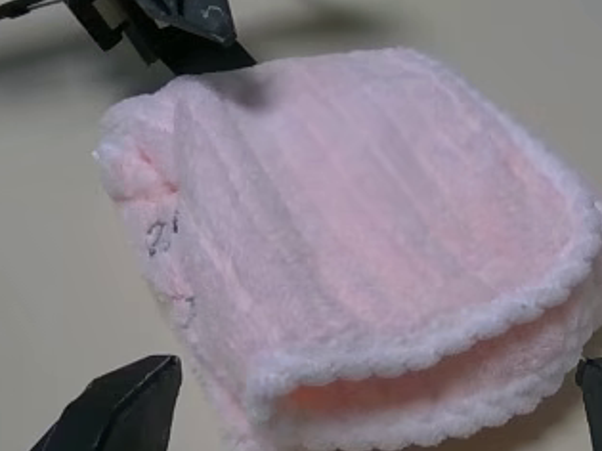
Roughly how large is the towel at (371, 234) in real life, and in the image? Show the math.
Physical span ≈ 12.7 cm
Edge pixels: (175, 325), (548, 154)
Span in pixels = sqrt((548 - 175)^2 + (325 - 154)^2) = 410 px
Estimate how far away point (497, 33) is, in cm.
36.8
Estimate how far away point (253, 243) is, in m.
0.210
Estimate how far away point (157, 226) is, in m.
0.251
